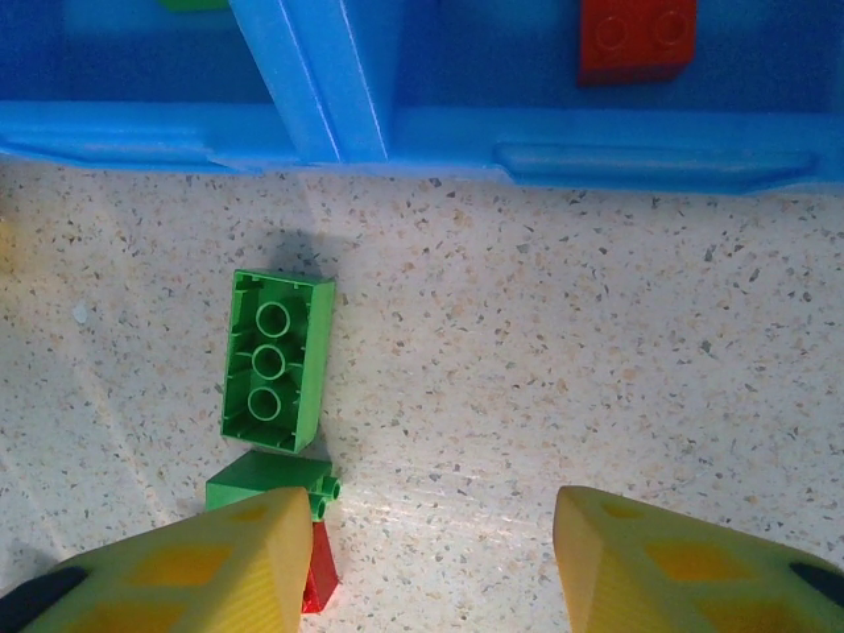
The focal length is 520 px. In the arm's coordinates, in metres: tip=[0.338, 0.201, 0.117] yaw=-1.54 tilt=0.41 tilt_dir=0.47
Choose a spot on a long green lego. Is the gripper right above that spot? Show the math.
Long green lego: pixel (274, 359)
Spot straight below the gripper: (480, 387)
Gap right in the picture ≈ -0.077 m
Gap up in the picture ≈ 0.011 m
Picture right, in the arm's axes = (cos(yaw), sin(yaw)) = (cos(-1.54), sin(-1.54)) = (0.031, -1.000)
Picture up, in the arm's axes = (-sin(yaw), cos(yaw)) = (1.000, 0.031)
Move = gap right * picture right + gap up * picture up = -0.077 * (0.031, -1.000) + 0.011 * (1.000, 0.031) = (0.009, 0.077) m
New position = tip + move = (0.338, 0.201) + (0.009, 0.077) = (0.347, 0.278) m
Length of the move = sqrt(0.009^2 + 0.077^2) = 0.078 m
Lined up (within 0.02 m)? 0.078 >= 0.02, so no
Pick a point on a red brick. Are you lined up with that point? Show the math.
Red brick: pixel (637, 37)
Spot straight below the gripper: (480, 387)
Gap right in the picture ≈ 0.049 m
Gap up in the picture ≈ 0.111 m
Picture right, in the arm's axes = (cos(yaw), sin(yaw)) = (cos(-1.54), sin(-1.54)) = (0.031, -1.000)
Picture up, in the arm's axes = (-sin(yaw), cos(yaw)) = (1.000, 0.031)
Move = gap right * picture right + gap up * picture up = 0.049 * (0.031, -1.000) + 0.111 * (1.000, 0.031) = (0.113, -0.046) m
New position = tip + move = (0.338, 0.201) + (0.113, -0.046) = (0.451, 0.155) m
Length of the move = sqrt(0.113^2 + (-0.046)^2) = 0.122 m
Lined up (within 0.02 m)? 0.122 >= 0.02, so no
